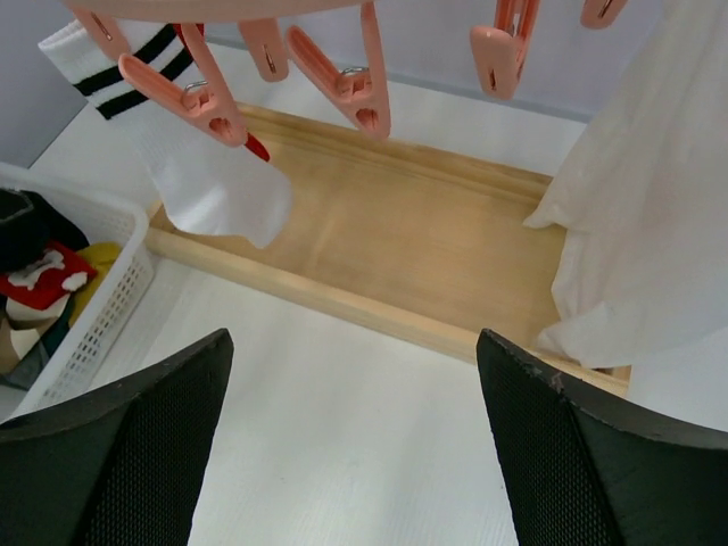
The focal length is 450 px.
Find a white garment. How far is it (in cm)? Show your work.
Pixel: (638, 192)
Opposite edges: (627, 69), (627, 364)
Size in pixels = 364 − 69 = 295 px
True size ≈ 23.5 cm
Distance = focal length × true size ÷ size in pixels = 450 × 23.5 ÷ 295 = 35.8 cm
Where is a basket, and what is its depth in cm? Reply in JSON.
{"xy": [105, 216], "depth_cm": 51.5}
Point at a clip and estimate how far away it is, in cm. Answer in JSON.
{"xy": [498, 46], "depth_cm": 15.9}
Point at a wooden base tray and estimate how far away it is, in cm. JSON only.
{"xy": [405, 243], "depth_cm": 55.5}
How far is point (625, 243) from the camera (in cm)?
38.6
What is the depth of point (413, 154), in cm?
56.6
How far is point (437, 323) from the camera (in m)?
0.455
